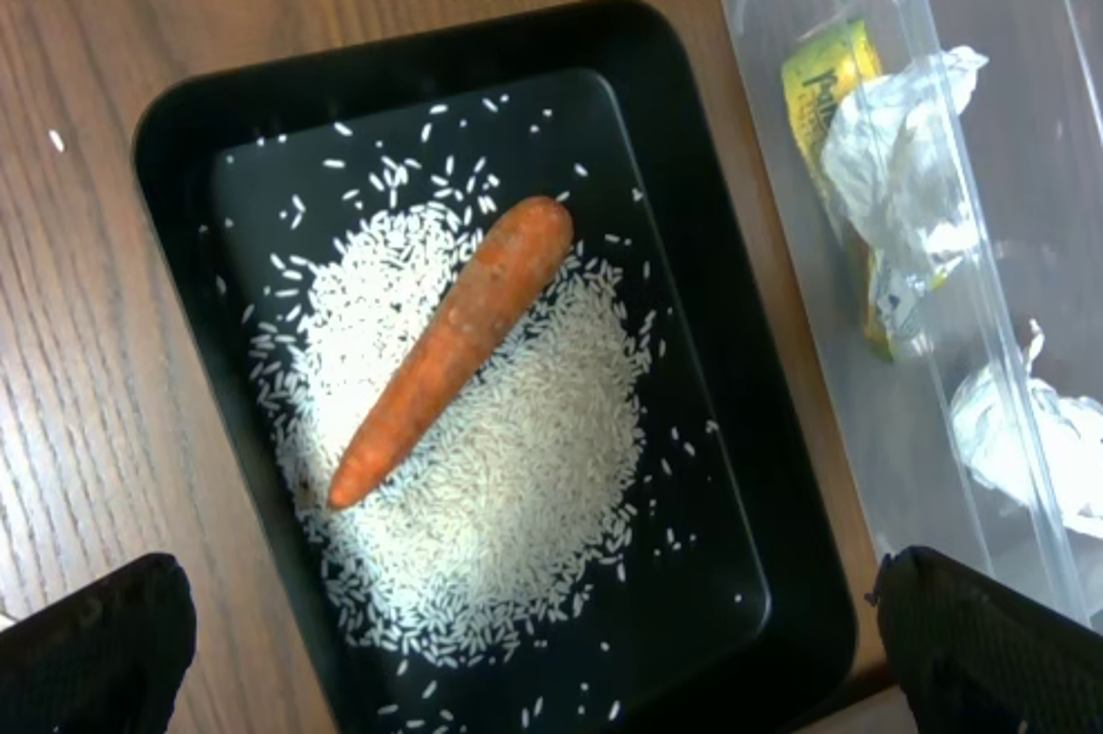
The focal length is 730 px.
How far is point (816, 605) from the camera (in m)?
0.288
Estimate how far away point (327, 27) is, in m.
0.260
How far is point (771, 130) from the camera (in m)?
0.310
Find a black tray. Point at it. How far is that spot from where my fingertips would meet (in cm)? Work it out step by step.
Where the fingertips would meet: pixel (522, 590), depth ≈ 9.5 cm
Black tray: pixel (731, 636), depth ≈ 30.3 cm
Forward = object depth - fingertip depth = 30.3 - 9.5 = 20.8 cm
Right of the fingertips ≈ 8.5 cm
Down from the fingertips ≈ 9.3 cm
Straight-line distance = sqrt(forward^2 + right^2 + down^2) = sqrt(20.8^2 + 8.5^2 + 9.3^2) = 24.3 cm
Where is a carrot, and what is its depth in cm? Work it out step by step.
Position in the image: (512, 266)
Opposite edges: (331, 507), (558, 203)
Span in pixels = sqrt((558 - 331)^2 + (507 - 203)^2) = 379 px
Actual span ≈ 12.9 cm
Depth = focal length * actual span / span in pixels = 730 * 12.9 / 379 = 24.8 cm
